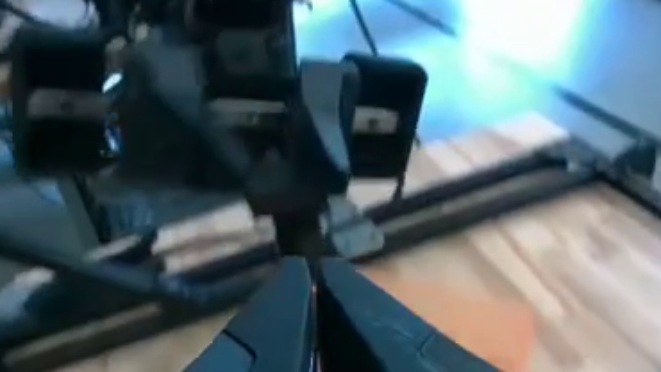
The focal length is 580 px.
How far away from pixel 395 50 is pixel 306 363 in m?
3.390

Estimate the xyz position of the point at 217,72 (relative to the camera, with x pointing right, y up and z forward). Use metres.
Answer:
(-0.051, 0.051, 0.256)

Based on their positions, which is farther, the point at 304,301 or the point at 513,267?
the point at 513,267

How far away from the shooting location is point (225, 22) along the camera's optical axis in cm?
26.3

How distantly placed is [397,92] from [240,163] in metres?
0.118

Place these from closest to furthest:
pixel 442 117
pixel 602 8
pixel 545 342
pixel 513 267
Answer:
pixel 545 342 → pixel 513 267 → pixel 442 117 → pixel 602 8

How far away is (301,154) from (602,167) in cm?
59.9

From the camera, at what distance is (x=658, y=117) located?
7.916 feet

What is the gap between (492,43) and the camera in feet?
10.592

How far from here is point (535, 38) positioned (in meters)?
3.186

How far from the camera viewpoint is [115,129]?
227 mm

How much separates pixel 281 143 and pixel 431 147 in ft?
1.957

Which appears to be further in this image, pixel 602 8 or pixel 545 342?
pixel 602 8

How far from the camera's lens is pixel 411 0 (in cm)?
396.6

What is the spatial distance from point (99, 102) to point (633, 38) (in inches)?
129.20

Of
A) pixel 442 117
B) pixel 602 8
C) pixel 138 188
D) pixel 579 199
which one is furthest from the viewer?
pixel 602 8

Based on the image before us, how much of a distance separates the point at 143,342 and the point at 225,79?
441 millimetres

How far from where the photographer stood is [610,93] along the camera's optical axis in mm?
2610

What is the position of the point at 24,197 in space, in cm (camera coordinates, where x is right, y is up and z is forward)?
(-140.3, -5.3, 252.2)

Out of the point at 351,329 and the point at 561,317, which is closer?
the point at 351,329

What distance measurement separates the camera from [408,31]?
11.595 feet

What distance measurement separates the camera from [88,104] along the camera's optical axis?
232mm

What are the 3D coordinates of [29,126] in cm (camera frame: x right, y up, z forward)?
(-12.2, 2.4, 22.3)
